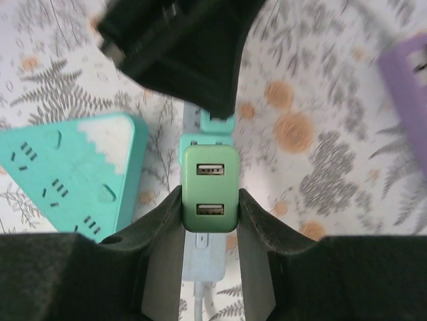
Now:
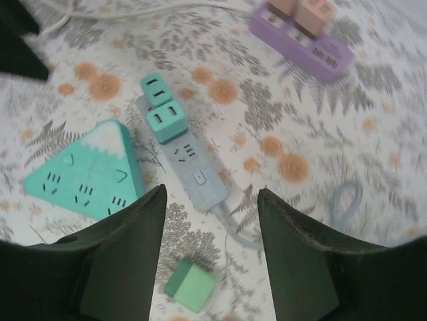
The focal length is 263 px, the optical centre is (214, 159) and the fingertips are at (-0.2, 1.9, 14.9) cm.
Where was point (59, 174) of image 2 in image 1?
[36, 152]
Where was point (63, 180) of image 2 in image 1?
[37, 161]
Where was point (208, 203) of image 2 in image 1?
[192, 274]
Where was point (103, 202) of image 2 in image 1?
[73, 214]
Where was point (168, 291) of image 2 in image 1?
out of view
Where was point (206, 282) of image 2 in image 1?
out of view
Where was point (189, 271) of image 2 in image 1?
out of view
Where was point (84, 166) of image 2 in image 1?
[70, 158]
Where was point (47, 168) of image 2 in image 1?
[24, 135]
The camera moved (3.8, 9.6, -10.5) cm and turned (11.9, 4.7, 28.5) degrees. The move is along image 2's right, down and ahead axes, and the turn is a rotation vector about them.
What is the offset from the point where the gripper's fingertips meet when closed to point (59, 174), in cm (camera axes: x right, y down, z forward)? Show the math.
Match in image 1: (36, 152)
Lens distortion: small
Without the rotation = (36, 152) rotated by (-11.9, -4.7, -28.5) degrees = (28, 309)
Shift in y = 309 - 174 = 135 px
Pixels from centre = 309 - 159 = 150 px
Depth = (focal length * move down - pixels from centre * move ahead) / shift = (263 * 9.6 - 150 * (-10.5)) / 135 = (2524.8 - (-1575)) / 135 = 4099.8 / 135 = 30.4 cm
Right of the camera ~ -18.1 cm
Down from the camera ~ 1.8 cm
From the fingertips = (right, down, depth) - fingertips = (-18.1, 1.8, 30.4) - (-0.2, 1.9, 14.9) = (-17.9, -0.1, 15.5) cm
Is that point where the fingertips would close? no
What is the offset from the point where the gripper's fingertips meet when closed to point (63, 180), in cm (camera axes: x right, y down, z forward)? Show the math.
Match in image 1: (37, 161)
Lens distortion: small
Without the rotation = (37, 161) rotated by (-11.9, -4.7, -28.5) degrees = (32, 318)
Shift in y = 318 - 180 = 138 px
Pixels from centre = 318 - 159 = 159 px
Depth = (focal length * move down - pixels from centre * move ahead) / shift = (263 * 9.6 - 159 * (-10.5)) / 138 = (2524.8 - (-1669.5)) / 138 = 4194.3 / 138 = 30.4 cm
Right of the camera ~ -17.7 cm
Down from the camera ~ 2.5 cm
From the fingertips = (right, down, depth) - fingertips = (-17.7, 2.5, 30.4) - (-0.2, 1.9, 14.9) = (-17.5, 0.6, 15.5) cm
Is that point where the fingertips would close? no
